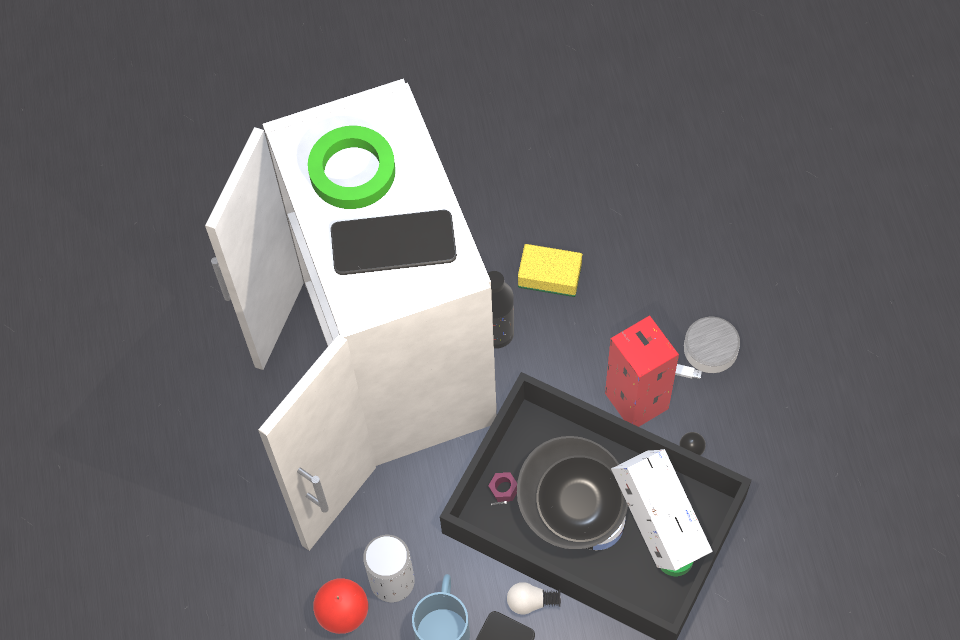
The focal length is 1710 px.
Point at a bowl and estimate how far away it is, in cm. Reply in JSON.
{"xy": [579, 498], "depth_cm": 251.6}
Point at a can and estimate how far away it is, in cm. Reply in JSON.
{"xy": [711, 344], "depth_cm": 264.2}
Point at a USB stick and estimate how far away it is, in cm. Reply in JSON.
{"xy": [687, 372], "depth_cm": 265.2}
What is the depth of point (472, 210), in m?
2.797
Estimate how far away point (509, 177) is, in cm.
282.2
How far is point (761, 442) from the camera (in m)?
2.607
